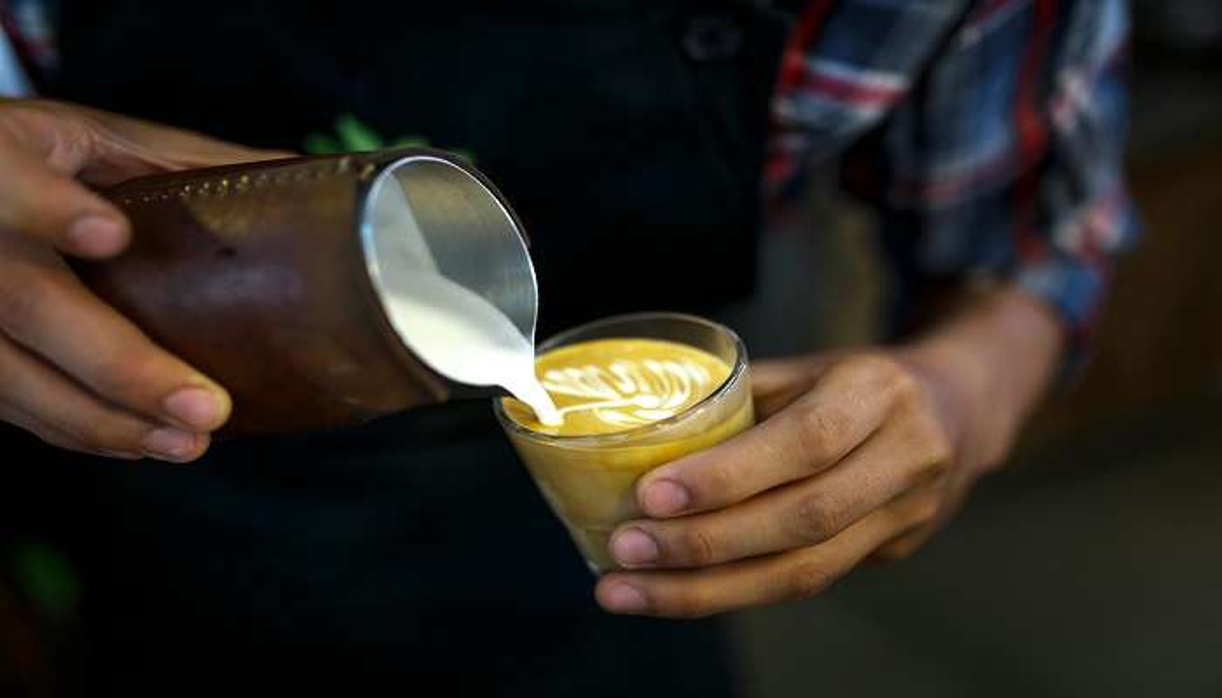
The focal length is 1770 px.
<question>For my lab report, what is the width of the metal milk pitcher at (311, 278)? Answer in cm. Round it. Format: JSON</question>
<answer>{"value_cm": 8}</answer>
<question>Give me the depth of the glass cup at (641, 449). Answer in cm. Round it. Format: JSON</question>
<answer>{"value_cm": 58}</answer>
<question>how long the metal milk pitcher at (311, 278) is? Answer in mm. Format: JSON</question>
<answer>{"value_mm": 127}</answer>
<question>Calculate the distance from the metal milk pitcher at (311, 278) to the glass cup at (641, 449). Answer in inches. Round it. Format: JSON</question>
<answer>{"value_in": 5}</answer>
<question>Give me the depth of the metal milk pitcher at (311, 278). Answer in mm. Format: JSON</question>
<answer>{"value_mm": 496}</answer>
